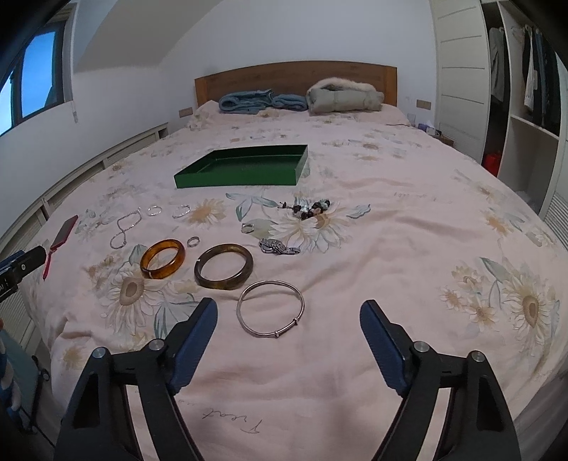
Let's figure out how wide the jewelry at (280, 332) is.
7.0 cm
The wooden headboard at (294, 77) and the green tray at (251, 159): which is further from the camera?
The wooden headboard
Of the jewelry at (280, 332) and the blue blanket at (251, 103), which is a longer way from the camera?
The blue blanket
